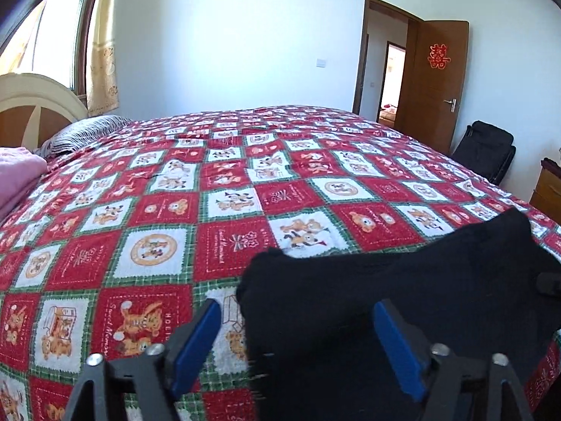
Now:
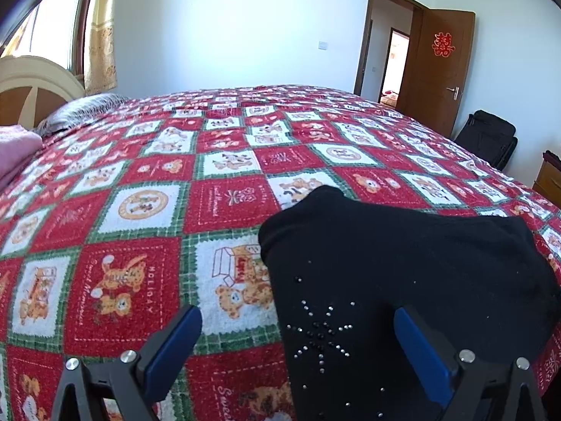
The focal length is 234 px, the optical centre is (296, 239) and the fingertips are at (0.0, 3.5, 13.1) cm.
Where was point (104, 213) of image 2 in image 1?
[117, 256]
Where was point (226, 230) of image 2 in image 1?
[232, 278]
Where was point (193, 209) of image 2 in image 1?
[201, 255]
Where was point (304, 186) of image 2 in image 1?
[303, 228]
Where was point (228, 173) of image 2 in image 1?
[232, 215]
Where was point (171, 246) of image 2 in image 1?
[184, 294]
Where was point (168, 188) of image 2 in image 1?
[176, 232]
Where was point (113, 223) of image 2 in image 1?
[127, 268]
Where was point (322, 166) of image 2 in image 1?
[321, 205]
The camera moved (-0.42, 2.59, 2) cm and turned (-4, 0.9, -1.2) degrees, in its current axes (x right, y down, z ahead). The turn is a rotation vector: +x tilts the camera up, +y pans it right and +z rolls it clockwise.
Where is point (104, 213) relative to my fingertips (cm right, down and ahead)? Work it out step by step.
In image 1: (117, 256)
Lens distortion: too large to triangulate
Depth ~ 16.9 cm
Right of the camera ~ -18.6 cm
Down from the camera ~ -2.6 cm
Offset = (right, down, depth) - fingertips = (-18.6, -2.6, 16.9) - (0.0, 3.5, 13.1) = (-18.6, -6.1, 3.8) cm
Between the fingers? no
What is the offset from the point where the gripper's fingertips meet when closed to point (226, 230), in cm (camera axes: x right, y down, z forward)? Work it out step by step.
In image 1: (232, 278)
Lens distortion: small
Without the rotation = (232, 278) rotated by (4, -0.9, 1.2) degrees = (228, 260)
Shift in y = 260 - 230 = 30 px
Pixels from centre = 260 - 239 = 21 px
Depth = (focal length * move down - pixels from centre * move ahead) / shift = (234 * 2.59 - 21 * 2) / 30 = (606.06 - 42) / 30 = 564.06 / 30 = 18.8 cm
Right of the camera ~ -5.8 cm
Down from the camera ~ -0.8 cm
Offset = (right, down, depth) - fingertips = (-5.8, -0.8, 18.8) - (0.0, 3.5, 13.1) = (-5.8, -4.3, 5.7) cm
Between the fingers? no
